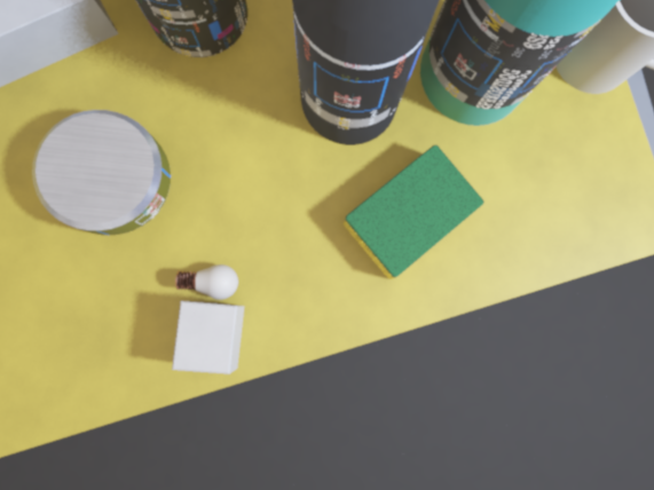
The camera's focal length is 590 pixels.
Verify: the sponge at [412, 212] has smaller depth from the camera than point [327, 60]. Yes or no?
No
Say the depth of point [330, 72]. Roughly is fine. Reply in plain English.
It's about 33 centimetres away.
Let me know the depth of the can at [101, 173]. Roughly is fine. Reply in plain English.
The can at [101, 173] sits about 42 centimetres away.
At what distance from the camera does the mug at [633, 46] appear? Roughly is fine. Reply in plain English.
Somewhere near 38 centimetres.
Quick one: depth of the bulb at [210, 281]? Roughly is fine. Reply in plain English.
I'd estimate 42 centimetres.
